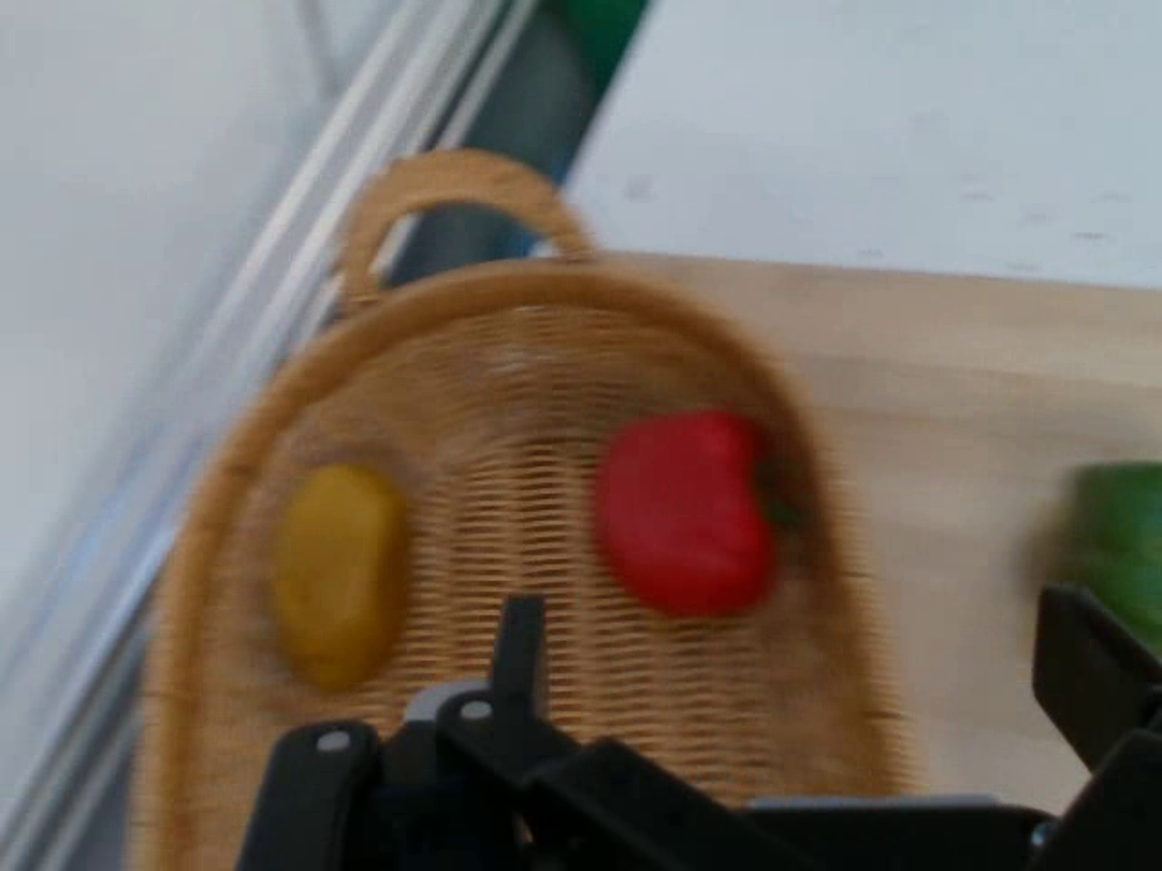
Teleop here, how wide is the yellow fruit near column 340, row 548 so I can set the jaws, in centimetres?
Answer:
5.1
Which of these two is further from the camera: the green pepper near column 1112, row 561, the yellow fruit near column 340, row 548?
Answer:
yellow fruit
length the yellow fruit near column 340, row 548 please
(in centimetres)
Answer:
8.7
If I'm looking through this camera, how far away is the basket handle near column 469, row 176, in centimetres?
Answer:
41.5
